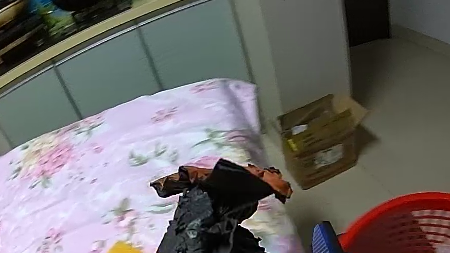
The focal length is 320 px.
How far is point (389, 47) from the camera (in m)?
2.064
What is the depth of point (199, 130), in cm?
43.5
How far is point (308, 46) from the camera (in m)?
1.088
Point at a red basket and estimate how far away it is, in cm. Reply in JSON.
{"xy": [398, 234], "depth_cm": 30.3}
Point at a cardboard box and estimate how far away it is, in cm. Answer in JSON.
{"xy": [315, 132], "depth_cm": 112.4}
